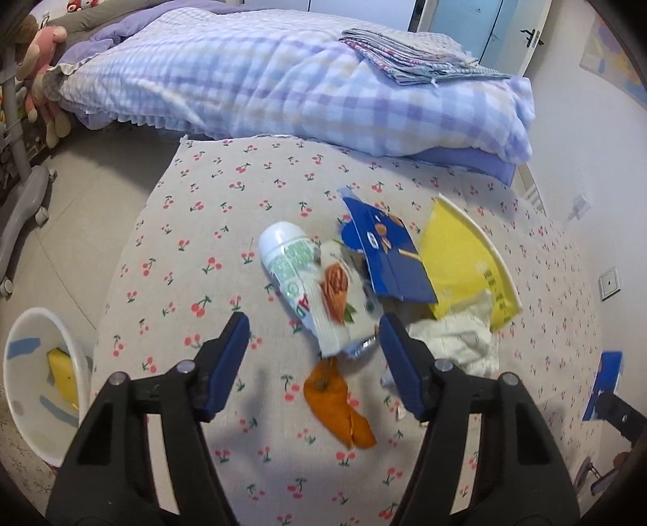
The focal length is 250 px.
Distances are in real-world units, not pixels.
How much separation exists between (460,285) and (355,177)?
163 mm

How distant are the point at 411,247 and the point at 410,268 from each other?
2.9cm

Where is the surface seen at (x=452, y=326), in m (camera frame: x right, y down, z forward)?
(0.087, 0.045, 0.136)

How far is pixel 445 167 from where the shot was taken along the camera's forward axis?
29.5cm

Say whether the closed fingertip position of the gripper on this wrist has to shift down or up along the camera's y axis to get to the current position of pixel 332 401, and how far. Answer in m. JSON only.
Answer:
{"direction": "down", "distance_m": 0.058}

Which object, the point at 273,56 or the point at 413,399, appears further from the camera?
the point at 273,56

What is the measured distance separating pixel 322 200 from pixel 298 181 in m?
0.035

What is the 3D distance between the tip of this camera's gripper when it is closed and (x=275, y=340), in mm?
54

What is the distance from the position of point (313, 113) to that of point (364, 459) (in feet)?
1.153

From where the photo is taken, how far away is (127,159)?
0.691m

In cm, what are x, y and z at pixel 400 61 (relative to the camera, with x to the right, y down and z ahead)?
(11.0, -24.6, 23.0)

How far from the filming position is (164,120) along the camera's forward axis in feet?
1.402

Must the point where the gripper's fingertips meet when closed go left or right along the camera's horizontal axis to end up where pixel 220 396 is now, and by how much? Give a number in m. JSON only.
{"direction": "left", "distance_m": 0.032}

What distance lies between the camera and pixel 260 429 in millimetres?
135

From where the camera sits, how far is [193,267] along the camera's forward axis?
192mm

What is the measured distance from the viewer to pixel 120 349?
14.9 centimetres

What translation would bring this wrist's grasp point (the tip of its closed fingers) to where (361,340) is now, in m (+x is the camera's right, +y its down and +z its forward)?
(0.028, 0.016, 0.009)

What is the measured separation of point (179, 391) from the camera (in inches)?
2.41

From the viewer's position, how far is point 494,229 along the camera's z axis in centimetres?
26.2

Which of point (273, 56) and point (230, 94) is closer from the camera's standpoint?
point (273, 56)

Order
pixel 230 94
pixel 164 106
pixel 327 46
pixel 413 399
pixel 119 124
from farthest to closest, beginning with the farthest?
pixel 119 124
pixel 164 106
pixel 230 94
pixel 327 46
pixel 413 399

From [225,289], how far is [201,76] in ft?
1.288

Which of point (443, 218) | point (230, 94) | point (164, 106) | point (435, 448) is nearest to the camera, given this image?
point (435, 448)

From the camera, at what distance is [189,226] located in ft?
0.703

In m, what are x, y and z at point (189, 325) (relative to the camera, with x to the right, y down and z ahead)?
(-0.093, 0.053, 0.166)

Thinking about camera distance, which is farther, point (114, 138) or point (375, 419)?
point (114, 138)

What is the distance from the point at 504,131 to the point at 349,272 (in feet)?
0.840
